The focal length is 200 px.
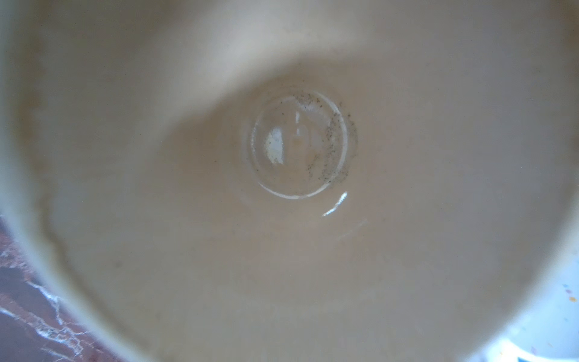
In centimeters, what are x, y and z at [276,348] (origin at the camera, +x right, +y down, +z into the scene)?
(-0.4, 4.6, 6.0)

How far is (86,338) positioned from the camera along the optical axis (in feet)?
0.650

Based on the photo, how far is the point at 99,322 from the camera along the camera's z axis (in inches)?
1.88

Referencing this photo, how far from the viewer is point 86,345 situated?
0.200m

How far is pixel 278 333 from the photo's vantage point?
65mm

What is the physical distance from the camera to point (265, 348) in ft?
0.196

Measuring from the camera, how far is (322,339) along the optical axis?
0.177ft

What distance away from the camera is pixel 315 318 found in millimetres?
77

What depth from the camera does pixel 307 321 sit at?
0.228ft

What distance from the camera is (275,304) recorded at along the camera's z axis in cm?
5.9
